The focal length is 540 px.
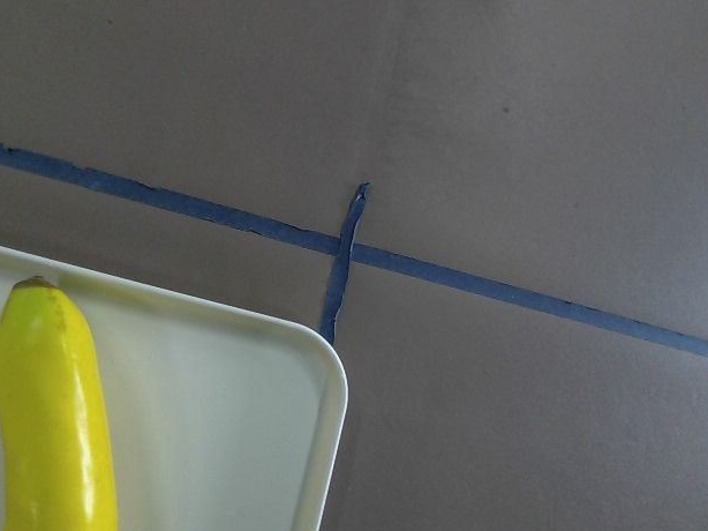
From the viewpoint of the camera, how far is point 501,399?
293 mm

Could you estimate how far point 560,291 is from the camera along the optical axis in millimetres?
314

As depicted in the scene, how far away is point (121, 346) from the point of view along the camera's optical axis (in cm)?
24.7

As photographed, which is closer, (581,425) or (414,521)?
(414,521)

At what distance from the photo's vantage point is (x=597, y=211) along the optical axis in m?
0.330

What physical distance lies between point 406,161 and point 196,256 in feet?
0.413

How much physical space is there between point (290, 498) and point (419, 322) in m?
0.109

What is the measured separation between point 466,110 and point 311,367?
175mm

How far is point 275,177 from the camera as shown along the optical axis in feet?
0.922

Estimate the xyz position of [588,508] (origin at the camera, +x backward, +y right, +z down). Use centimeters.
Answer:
(-29.6, 13.0, 13.5)

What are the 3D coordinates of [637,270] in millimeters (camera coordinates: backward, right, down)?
(-331, 175, 3)

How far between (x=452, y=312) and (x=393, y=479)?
9.3cm

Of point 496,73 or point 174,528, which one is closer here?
point 174,528

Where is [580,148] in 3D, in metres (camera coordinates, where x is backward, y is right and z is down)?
(-0.335, 0.141, -0.073)

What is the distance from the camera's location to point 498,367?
29.6 cm

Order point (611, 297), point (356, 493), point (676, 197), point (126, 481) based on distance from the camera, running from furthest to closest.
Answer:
1. point (676, 197)
2. point (611, 297)
3. point (356, 493)
4. point (126, 481)

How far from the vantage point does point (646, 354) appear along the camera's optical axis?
0.322m

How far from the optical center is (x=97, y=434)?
217 millimetres

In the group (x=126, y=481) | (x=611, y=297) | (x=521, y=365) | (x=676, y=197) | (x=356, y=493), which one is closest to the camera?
(x=126, y=481)

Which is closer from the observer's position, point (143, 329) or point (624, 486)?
point (143, 329)

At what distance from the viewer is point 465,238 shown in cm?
30.4

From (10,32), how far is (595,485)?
1.263 ft

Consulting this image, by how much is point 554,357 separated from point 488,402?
0.049m
